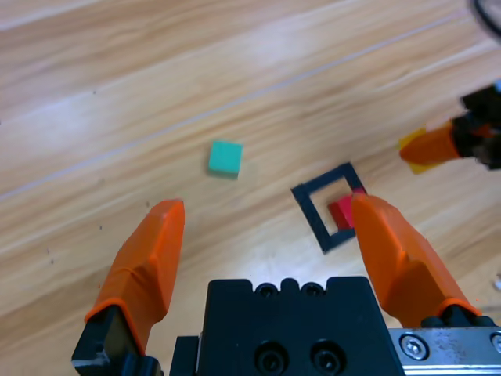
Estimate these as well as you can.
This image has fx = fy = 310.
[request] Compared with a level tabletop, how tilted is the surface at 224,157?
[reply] 1 deg
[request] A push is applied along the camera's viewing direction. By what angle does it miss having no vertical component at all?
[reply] 76 deg
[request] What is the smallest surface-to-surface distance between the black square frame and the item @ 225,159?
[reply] 3.3 inches
